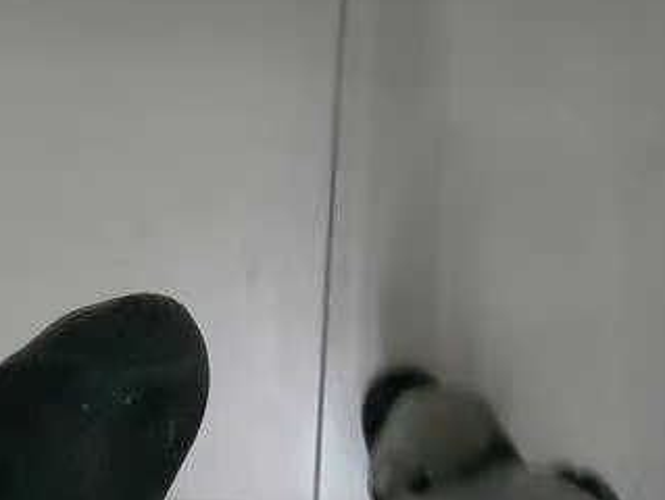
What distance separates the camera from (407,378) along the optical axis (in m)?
0.606

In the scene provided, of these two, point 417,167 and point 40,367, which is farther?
point 417,167

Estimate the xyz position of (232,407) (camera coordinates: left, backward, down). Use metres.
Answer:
(0.071, -0.607, 0.112)

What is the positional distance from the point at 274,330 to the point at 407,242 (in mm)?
115

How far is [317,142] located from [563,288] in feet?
0.687

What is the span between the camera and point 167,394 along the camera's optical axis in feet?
0.295

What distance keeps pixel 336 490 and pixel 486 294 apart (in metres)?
0.177

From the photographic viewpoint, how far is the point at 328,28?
638mm

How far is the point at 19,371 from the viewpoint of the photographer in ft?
0.260

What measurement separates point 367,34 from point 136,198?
209 mm

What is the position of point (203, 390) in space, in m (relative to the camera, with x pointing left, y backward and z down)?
(0.016, -0.105, 0.017)

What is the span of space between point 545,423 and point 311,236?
216 mm

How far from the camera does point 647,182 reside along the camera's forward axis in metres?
0.625

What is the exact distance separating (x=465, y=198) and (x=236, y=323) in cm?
19.0

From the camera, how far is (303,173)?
0.623m

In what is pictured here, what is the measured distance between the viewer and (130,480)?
8.1 cm

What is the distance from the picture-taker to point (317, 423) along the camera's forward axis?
0.605m

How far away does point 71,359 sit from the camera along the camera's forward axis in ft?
0.262

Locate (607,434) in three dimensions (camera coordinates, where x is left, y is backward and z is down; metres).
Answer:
(-0.199, -0.598, 0.133)

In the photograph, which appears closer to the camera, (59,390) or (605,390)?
(59,390)

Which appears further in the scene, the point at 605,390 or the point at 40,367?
the point at 605,390
